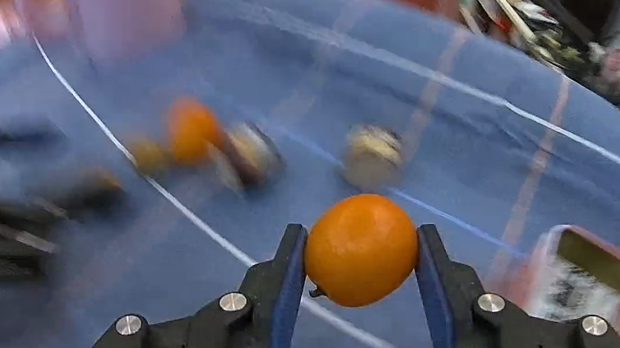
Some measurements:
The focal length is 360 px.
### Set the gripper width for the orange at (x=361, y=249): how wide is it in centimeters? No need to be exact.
4

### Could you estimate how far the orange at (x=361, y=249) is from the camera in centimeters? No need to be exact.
11

